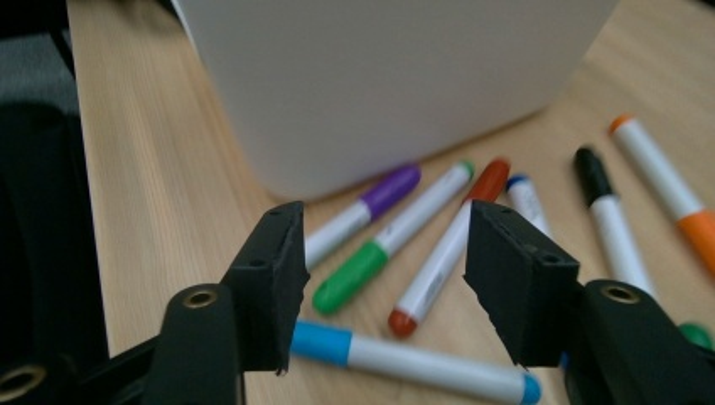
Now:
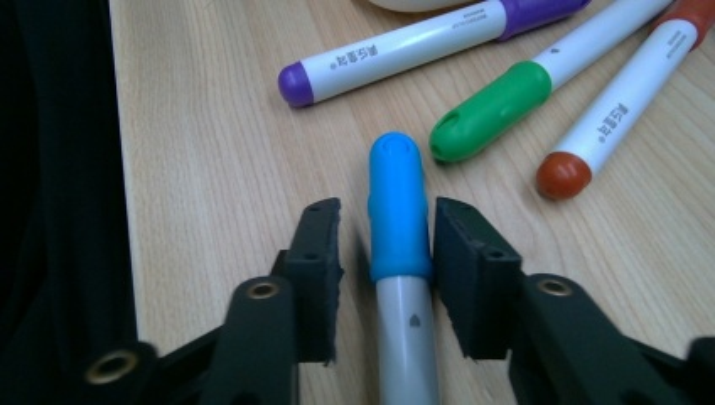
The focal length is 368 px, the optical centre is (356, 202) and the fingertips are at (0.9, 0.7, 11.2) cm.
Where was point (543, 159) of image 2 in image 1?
[390, 312]
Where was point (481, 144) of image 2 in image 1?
[346, 299]
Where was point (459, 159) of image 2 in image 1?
[333, 309]
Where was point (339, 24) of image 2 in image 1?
[257, 210]
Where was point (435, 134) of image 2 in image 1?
[314, 298]
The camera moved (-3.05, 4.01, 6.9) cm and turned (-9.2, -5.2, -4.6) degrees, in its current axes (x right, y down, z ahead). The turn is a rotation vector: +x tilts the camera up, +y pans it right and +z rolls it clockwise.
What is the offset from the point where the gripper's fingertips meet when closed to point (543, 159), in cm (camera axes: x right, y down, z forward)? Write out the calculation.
Match in image 1: (390, 312)
Lens distortion: small
With the camera's turn undone = (390, 312) rotated by (9.2, 5.2, 4.6) degrees = (416, 255)
Parallax in x = 416 - 543 = -127 px
Pixels from centre = 416 - 356 = 60 px
Depth = (focal length * move right - pixels from centre * move ahead) / parallax = (368 * (-3.05) - 60 * 6.9) / (-127) = (-1122.4 - 414) / (-127) = -1536.4 / (-127) = 12.1 cm
Right of the camera = (x - centre x) * depth / focal length = (543 - 356) * 12.1 / 368 = 6.1 cm
Down from the camera = (y - centre y) * depth / focal length = (159 - 202) * 12.1 / 368 = -1.4 cm
From the fingertips = (right, down, depth) - fingertips = (6.1, -1.4, 12.1) - (0.9, 0.7, 11.2) = (5.2, -2.1, 0.9) cm
Between the fingers? no
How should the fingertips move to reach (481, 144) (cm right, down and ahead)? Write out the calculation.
Match in image 1: (346, 299)
Lens distortion: small
With the camera's turn undone = (346, 299) rotated by (9.2, 5.2, 4.6) degrees = (374, 238)
Parallax in x = 374 - 481 = -107 px
Pixels from centre = 374 - 356 = 18 px
Depth = (focal length * move right - pixels from centre * move ahead) / parallax = (368 * (-3.05) - 18 * 6.9) / (-107) = (-1122.4 - 124.2) / (-107) = -1246.6 / (-107) = 11.7 cm
Right of the camera = (x - centre x) * depth / focal length = (481 - 356) * 11.7 / 368 = 4.0 cm
Down from the camera = (y - centre y) * depth / focal length = (144 - 202) * 11.7 / 368 = -1.8 cm
From the fingertips = (right, down, depth) - fingertips = (4.0, -1.8, 11.7) - (0.9, 0.7, 11.2) = (3.1, -2.5, 0.5) cm
Between the fingers? no
